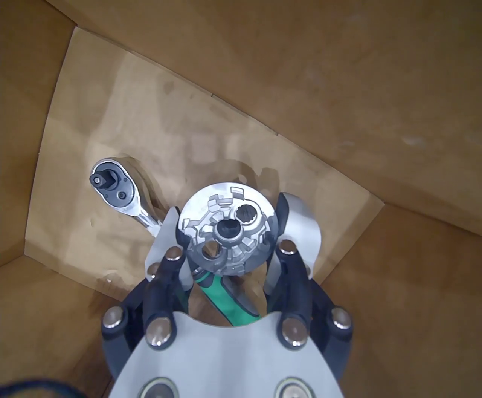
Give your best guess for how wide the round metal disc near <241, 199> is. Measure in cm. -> 5.2 cm.
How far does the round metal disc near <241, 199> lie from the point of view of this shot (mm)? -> 99 mm.
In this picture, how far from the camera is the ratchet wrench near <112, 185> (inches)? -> 5.2 in.
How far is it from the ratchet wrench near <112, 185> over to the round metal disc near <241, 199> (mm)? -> 100 mm.
